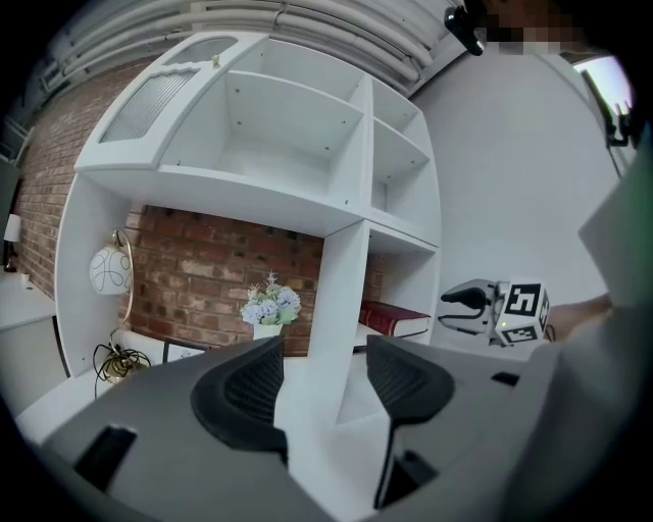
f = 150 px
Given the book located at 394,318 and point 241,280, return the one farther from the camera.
point 241,280
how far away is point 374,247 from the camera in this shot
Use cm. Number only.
47.7
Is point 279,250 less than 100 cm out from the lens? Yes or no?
yes
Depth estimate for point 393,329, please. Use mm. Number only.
304
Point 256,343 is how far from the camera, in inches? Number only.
3.0
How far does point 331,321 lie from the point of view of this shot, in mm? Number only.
368
